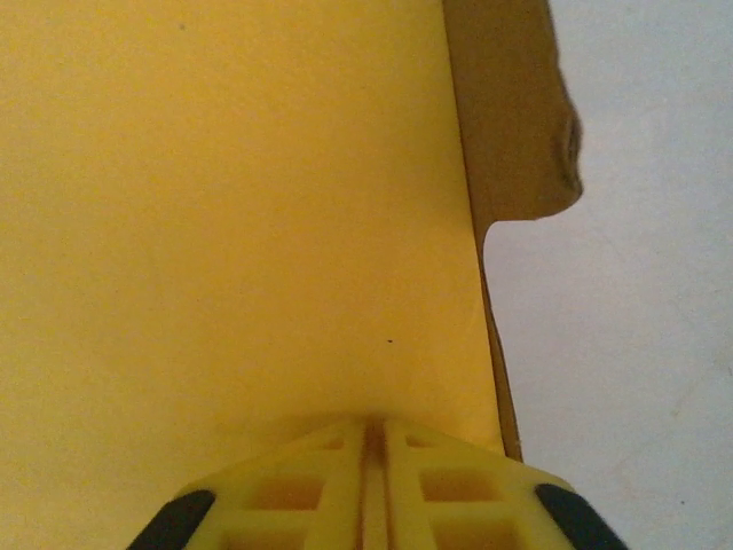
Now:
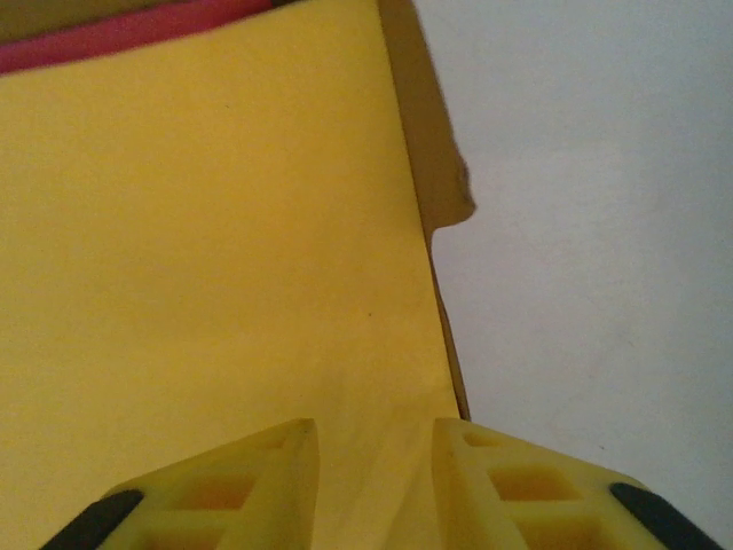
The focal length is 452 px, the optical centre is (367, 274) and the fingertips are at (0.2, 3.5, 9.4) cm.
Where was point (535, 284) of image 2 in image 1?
[609, 291]
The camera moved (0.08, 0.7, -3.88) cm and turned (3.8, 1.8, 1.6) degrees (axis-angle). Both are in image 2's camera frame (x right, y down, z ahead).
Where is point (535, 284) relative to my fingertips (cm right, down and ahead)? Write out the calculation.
Same point in image 1: (609, 291)
Lens distortion: small
With the camera's turn undone = (609, 291) rotated by (-3.8, -1.8, -1.6) degrees = (593, 314)
Shift in x = 593 - 535 = 58 px
Pixels from centre = 593 - 367 = 226 px
Depth = (focal length * move right - pixels from centre * move ahead) / shift = (452 * 0.08 - 226 * (-3.88)) / 58 = (36.16 - (-876.88)) / 58 = 913.04 / 58 = 15.7 cm
Right of the camera = (x - centre x) * depth / focal length = (535 - 367) * 15.7 / 452 = 5.8 cm
Down from the camera = (y - centre y) * depth / focal length = (284 - 274) * 15.7 / 452 = 0.3 cm
Offset = (right, down, depth) - fingertips = (5.8, 0.3, 15.7) - (0.2, 3.5, 9.4) = (5.6, -3.2, 6.3) cm
Between the fingers? no
